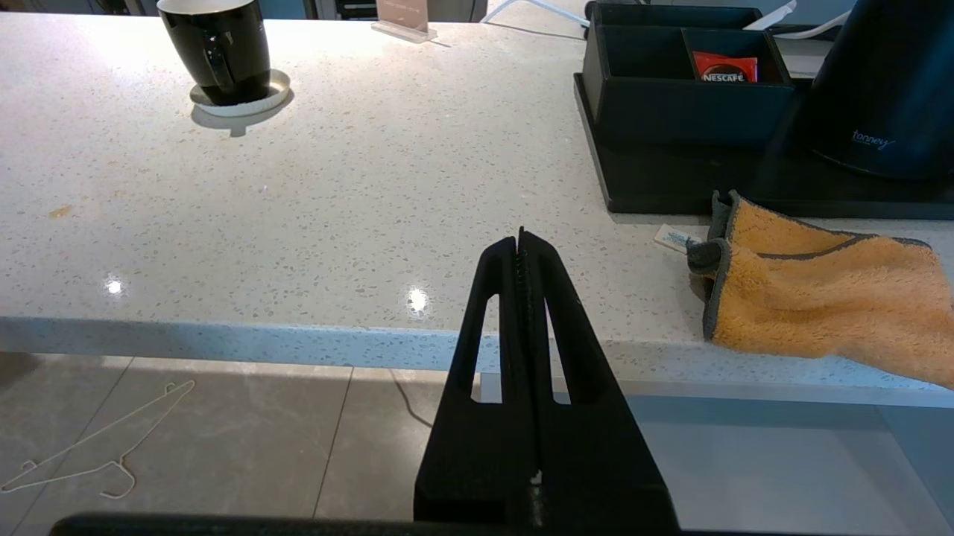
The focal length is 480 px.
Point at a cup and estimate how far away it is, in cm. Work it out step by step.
Pixel: (217, 28)
Edges: (179, 55), (266, 40)
Apparent size = sqrt((266 - 179)^2 + (55 - 40)^2) = 88 px
Physical size ≈ 8.2 cm
Depth = focal length * physical size / apparent size = 480 * 8.2 / 88 = 44.7 cm
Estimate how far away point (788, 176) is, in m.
0.415
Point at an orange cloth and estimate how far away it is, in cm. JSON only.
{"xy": [823, 292], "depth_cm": 28.0}
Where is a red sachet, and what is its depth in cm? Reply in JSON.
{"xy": [720, 68], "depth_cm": 46.3}
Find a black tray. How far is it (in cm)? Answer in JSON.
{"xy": [660, 179], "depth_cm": 39.9}
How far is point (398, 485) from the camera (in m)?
1.087
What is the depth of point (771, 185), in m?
0.404
